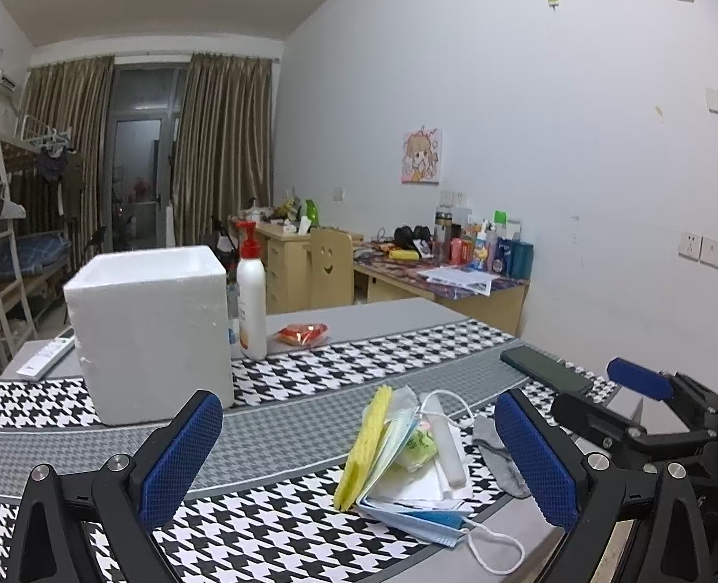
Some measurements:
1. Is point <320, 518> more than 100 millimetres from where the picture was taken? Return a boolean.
True
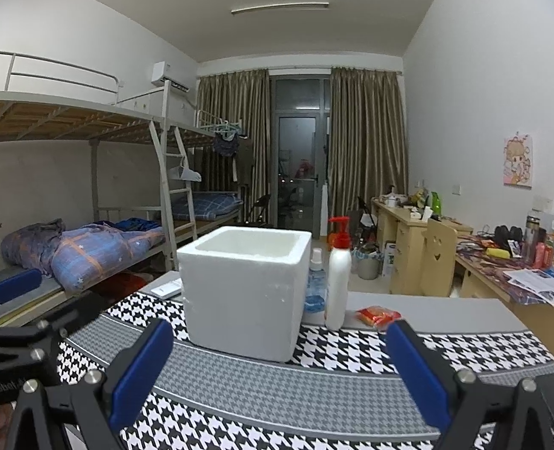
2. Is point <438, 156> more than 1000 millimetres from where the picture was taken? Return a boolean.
True
